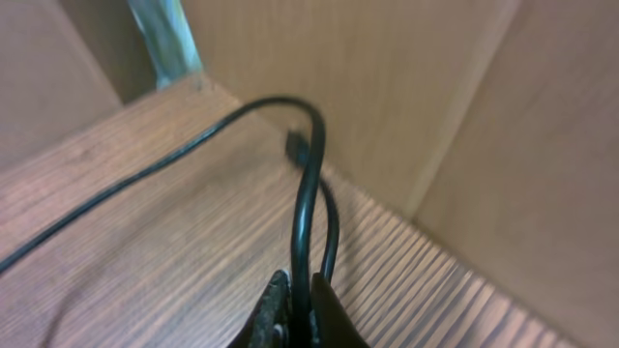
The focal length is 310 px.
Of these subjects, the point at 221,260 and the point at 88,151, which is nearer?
the point at 221,260

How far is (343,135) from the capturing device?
176mm

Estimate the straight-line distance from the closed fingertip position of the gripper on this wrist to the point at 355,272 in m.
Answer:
0.083

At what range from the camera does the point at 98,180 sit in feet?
0.706

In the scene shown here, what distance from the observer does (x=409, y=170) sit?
15.4cm

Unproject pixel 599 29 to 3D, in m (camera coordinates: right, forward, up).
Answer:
(0.071, 0.075, 0.035)

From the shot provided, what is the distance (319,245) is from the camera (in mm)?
180

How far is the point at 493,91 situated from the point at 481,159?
29mm

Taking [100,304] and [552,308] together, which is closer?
[552,308]

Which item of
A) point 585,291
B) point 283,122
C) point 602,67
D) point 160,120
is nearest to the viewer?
point 602,67

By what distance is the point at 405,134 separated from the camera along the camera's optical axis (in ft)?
0.464

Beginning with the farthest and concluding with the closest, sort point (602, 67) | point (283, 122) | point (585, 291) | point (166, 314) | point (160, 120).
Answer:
point (160, 120) > point (283, 122) > point (166, 314) > point (585, 291) > point (602, 67)

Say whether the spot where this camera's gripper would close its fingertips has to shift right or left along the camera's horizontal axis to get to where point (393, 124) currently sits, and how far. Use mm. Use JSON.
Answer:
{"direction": "right", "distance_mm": 40}

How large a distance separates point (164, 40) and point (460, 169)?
0.250 meters

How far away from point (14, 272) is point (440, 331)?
234 mm

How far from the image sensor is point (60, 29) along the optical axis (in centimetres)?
20.5

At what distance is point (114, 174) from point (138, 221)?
0.048 m

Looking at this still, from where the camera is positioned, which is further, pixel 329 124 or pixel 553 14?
pixel 329 124

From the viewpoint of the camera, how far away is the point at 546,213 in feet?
0.372

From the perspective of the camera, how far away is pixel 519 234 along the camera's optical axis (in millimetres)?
128

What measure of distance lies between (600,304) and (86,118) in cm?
32.8

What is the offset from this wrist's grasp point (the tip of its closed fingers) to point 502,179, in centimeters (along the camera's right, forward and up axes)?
(7.5, 2.4, 3.2)

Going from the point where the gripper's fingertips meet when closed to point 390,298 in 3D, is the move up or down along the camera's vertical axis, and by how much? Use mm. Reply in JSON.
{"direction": "down", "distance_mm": 30}

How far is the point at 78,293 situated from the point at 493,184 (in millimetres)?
212

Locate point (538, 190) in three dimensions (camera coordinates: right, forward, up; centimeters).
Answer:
(8.3, 11.1, -0.7)

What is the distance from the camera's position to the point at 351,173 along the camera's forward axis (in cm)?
19.4

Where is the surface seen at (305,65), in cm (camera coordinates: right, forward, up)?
(-0.1, 16.4, 5.6)
